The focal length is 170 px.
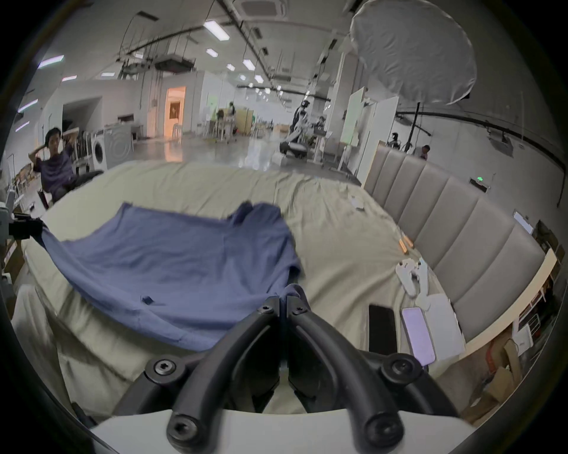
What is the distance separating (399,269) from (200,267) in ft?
1.816

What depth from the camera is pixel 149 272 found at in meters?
0.290

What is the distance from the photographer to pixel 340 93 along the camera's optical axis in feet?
13.767

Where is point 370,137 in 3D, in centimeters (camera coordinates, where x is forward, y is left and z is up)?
(269.6, -167.2, 174.9)

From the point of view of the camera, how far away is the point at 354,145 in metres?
3.167

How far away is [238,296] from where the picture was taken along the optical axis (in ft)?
1.002

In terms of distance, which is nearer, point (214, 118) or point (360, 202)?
point (360, 202)

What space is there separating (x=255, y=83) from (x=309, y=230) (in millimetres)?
7918

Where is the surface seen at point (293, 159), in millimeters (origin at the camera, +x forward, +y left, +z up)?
(3784, -206, 1623)

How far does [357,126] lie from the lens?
10.254ft

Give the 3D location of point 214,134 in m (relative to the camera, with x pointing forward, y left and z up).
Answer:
(5.299, 2.599, 3.480)

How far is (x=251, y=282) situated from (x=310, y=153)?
4572 millimetres

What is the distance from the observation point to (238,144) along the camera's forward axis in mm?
4718

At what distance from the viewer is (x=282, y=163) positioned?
3.080 metres

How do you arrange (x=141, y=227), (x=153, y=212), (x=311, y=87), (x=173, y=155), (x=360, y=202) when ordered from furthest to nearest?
(x=311, y=87)
(x=173, y=155)
(x=360, y=202)
(x=153, y=212)
(x=141, y=227)

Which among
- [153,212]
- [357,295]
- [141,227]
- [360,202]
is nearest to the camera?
[357,295]

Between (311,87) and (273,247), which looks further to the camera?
(311,87)

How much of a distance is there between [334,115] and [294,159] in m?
2.646

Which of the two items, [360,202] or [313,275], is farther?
[360,202]

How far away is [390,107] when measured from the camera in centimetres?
186.3

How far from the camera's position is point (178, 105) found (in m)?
4.830

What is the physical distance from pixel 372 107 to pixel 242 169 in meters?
3.433

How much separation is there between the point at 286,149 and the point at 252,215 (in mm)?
3760
